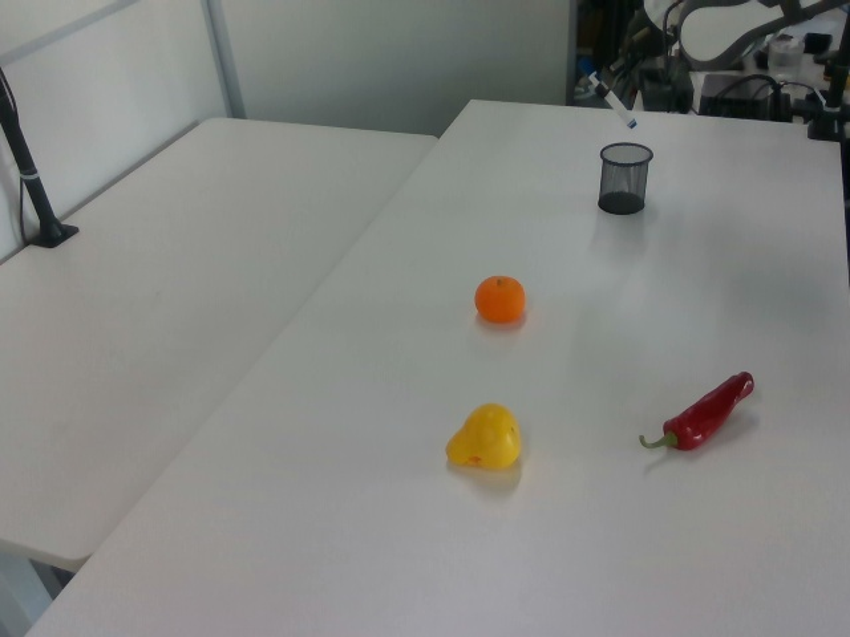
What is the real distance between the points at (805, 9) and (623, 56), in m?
0.331
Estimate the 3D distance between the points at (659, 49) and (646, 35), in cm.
3.2
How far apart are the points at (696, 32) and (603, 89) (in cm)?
29.9
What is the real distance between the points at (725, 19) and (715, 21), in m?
0.013
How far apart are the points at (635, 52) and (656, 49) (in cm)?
3.2
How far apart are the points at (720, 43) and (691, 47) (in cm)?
3.9
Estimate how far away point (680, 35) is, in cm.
106.4
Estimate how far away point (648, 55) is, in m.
1.229
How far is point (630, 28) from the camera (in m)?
1.228
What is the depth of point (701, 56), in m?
1.052
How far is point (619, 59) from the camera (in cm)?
125.0
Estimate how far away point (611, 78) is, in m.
1.266
